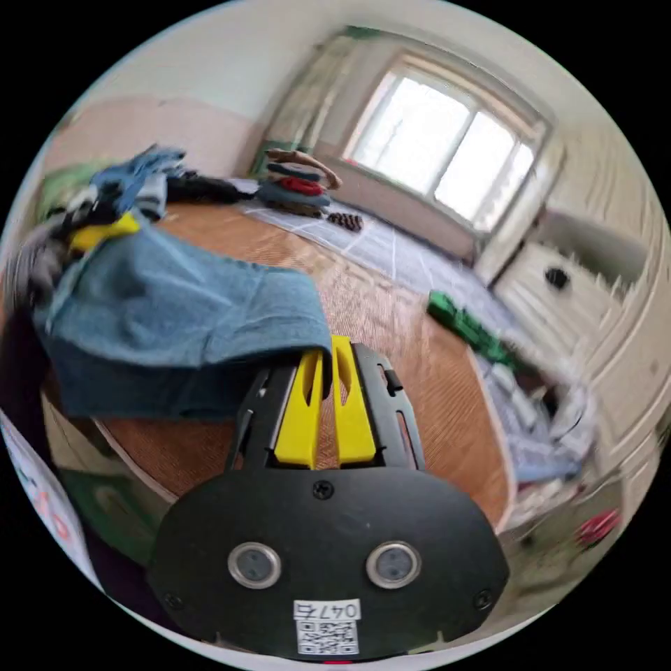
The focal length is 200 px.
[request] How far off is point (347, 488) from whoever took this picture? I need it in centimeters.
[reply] 4.6
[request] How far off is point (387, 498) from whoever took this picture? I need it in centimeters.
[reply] 4.3
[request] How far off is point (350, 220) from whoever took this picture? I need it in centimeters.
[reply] 135.8
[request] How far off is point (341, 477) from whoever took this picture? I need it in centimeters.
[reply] 4.9
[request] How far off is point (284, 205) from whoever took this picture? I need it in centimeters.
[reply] 108.6
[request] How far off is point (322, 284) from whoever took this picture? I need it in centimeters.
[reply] 65.3
